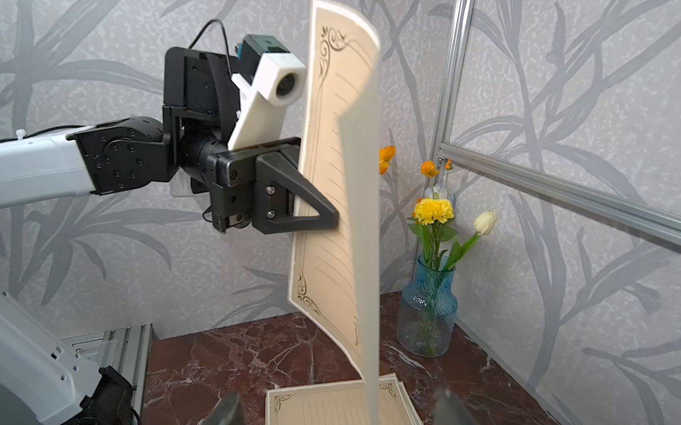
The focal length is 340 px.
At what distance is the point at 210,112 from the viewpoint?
0.318 m

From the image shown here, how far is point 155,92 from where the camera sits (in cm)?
62.3

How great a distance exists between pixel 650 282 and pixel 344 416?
532 mm

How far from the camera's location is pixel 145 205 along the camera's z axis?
681mm

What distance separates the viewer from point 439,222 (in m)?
0.674

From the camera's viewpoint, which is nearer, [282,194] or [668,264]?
[282,194]

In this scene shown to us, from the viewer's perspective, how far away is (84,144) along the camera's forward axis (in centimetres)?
29.3

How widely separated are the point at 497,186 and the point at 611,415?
0.438 metres

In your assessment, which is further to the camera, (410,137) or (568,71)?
(410,137)

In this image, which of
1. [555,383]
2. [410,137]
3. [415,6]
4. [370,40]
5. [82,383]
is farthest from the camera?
[410,137]

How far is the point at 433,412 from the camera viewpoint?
0.623m

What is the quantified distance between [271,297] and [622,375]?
0.721 metres

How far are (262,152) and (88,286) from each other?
2.106 feet

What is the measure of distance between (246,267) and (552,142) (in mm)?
700

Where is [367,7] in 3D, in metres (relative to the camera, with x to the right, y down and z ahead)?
(0.057, -0.407, 0.717)

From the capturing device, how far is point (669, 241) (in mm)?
499

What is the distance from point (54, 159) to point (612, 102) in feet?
2.441

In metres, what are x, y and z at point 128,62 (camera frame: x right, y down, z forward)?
(-0.377, -0.249, 0.593)

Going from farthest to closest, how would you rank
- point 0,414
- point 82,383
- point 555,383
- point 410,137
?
point 410,137, point 555,383, point 0,414, point 82,383

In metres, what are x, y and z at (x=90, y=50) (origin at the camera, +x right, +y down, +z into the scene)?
(-0.425, -0.258, 0.567)

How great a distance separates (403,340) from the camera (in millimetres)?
771

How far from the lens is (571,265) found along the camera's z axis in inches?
24.72

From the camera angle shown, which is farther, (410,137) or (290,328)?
(410,137)
